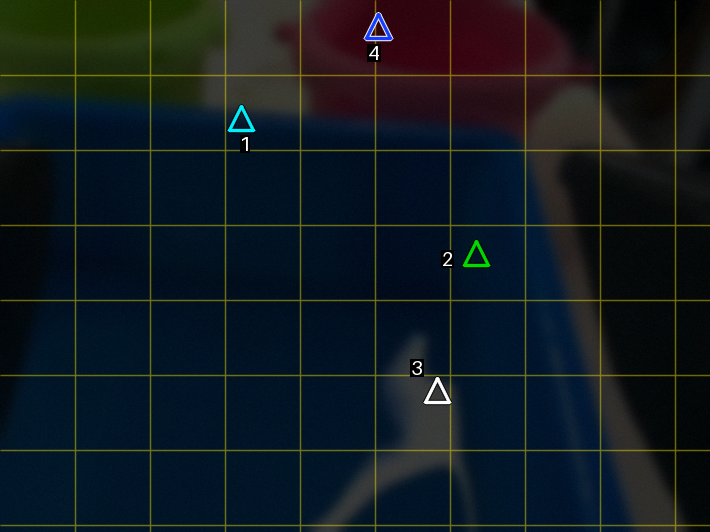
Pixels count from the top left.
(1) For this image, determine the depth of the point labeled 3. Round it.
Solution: approximately 0.26m
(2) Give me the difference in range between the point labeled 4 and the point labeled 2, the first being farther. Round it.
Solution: approximately 0.09m
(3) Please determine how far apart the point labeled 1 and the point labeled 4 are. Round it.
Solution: approximately 0.13m
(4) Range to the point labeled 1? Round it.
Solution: approximately 0.27m
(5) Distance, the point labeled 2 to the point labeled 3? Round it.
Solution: approximately 0.05m
